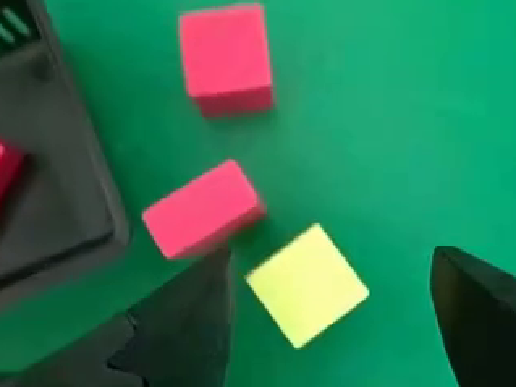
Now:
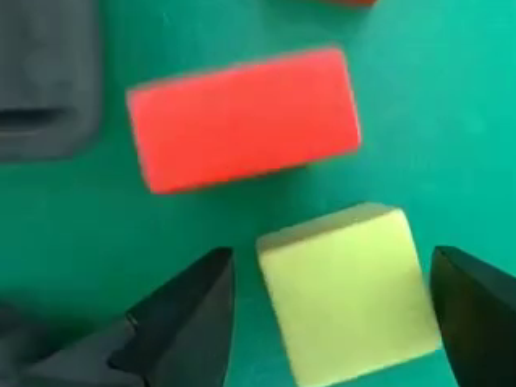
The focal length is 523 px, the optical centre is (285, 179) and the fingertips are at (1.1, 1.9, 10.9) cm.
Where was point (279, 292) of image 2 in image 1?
[260, 294]
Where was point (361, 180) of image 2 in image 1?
[300, 214]
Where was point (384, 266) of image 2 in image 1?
[320, 258]
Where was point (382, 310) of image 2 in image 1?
[327, 283]
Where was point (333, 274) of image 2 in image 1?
[292, 273]
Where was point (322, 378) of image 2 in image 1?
[305, 335]
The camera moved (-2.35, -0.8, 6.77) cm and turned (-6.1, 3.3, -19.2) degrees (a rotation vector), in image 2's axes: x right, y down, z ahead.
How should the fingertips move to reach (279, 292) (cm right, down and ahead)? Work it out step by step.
Match in image 1: (260, 294)
Lens distortion: small
Without the rotation = (260, 294) rotated by (6.1, -3.3, 19.2) degrees = (204, 219)
Disparity in x = 204 - 279 = -75 px
Pixels from centre = 204 - 285 = -81 px
Depth = (focal length * move right - pixels from centre * move ahead) / disparity = (523 * (-2.35) - (-81) * 6.77) / (-75) = (-1229.05 - (-548.37)) / (-75) = -680.68 / (-75) = 9.1 cm
Right of the camera = (x - centre x) * depth / focal length = (279 - 285) * 9.1 / 523 = -0.1 cm
Down from the camera = (y - centre y) * depth / focal length = (292 - 179) * 9.1 / 523 = 2.0 cm
Offset = (right, down, depth) - fingertips = (-0.1, 2.0, 9.1) - (1.1, 1.9, 10.9) = (-1.2, 0.1, -1.8) cm
If I closed now, would that point be between the fingertips? yes
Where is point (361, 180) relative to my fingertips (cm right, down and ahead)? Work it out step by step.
Match in image 1: (300, 214)
Lens distortion: small
Without the rotation = (300, 214) rotated by (6.1, -3.3, 19.2) degrees = (267, 157)
Disparity in x = 267 - 361 = -94 px
Pixels from centre = 267 - 285 = -18 px
Depth = (focal length * move right - pixels from centre * move ahead) / disparity = (523 * (-2.35) - (-18) * 6.77) / (-94) = (-1229.05 - (-121.86)) / (-94) = -1107.19 / (-94) = 11.8 cm
Right of the camera = (x - centre x) * depth / focal length = (361 - 285) * 11.8 / 523 = 1.7 cm
Down from the camera = (y - centre y) * depth / focal length = (180 - 179) * 11.8 / 523 = 0.0 cm
Offset = (right, down, depth) - fingertips = (1.7, 0.0, 11.8) - (1.1, 1.9, 10.9) = (0.6, -1.9, 0.9) cm
If I closed now, would that point be between the fingertips? maybe
